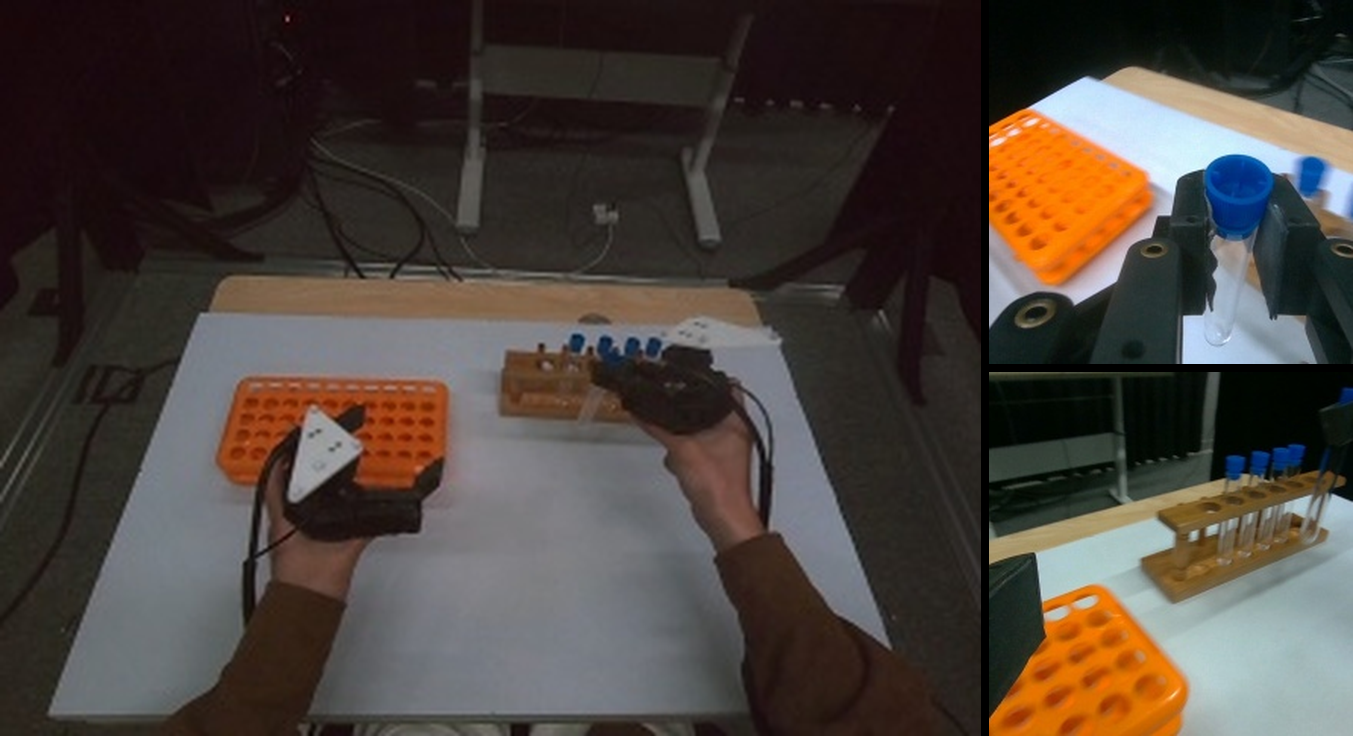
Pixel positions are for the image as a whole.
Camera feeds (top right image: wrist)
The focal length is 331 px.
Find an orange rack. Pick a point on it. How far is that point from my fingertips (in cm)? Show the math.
Where the fingertips would meet: at (1223, 200), depth ≈ 11.2 cm
Orange rack: at (1042, 198), depth ≈ 30.2 cm
Forward = object depth − fingertip depth = 30.2 − 11.2 = 19.0 cm
Right of the fingertips ≈ -15.1 cm
Down from the fingertips ≈ 0.9 cm
Distance = √(forward² + right² + down²) = √(19.0² + (-15.1)² + 0.9²) = 24.3 cm
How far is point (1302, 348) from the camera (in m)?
0.225
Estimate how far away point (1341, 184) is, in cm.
32.9
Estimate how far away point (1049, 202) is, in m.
0.294
